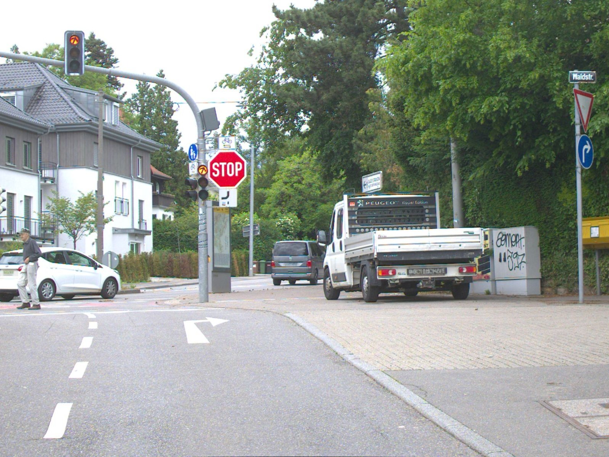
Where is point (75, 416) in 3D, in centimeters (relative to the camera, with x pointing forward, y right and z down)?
(944, -166, 136)

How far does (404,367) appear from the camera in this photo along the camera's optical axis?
12383 mm

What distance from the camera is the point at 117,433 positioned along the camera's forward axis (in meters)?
8.94

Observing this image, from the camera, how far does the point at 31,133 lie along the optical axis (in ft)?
236

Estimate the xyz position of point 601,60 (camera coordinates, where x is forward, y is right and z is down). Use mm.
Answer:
(26274, 5977, -3359)

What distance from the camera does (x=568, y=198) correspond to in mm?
26310

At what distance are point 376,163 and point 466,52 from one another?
11622 mm

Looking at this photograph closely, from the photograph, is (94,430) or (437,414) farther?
(437,414)

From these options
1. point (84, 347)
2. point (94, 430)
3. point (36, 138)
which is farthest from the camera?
point (36, 138)

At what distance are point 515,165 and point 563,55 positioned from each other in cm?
385

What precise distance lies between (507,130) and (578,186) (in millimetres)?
1829

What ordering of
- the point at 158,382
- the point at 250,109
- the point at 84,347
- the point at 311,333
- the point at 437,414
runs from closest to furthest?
the point at 437,414 < the point at 158,382 < the point at 84,347 < the point at 311,333 < the point at 250,109

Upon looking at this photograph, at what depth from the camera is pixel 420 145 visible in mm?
31077

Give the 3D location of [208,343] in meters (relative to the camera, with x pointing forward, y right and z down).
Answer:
(15.07, -1.11, 1.32)

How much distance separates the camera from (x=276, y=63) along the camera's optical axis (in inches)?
1672

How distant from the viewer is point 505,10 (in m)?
26.5

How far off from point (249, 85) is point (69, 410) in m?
32.2

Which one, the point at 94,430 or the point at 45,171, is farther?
the point at 45,171

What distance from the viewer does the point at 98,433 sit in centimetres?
890

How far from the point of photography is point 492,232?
80.4 feet

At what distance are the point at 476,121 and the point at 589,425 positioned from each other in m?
16.8

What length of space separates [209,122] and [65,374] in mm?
18775

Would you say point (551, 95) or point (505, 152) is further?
point (505, 152)
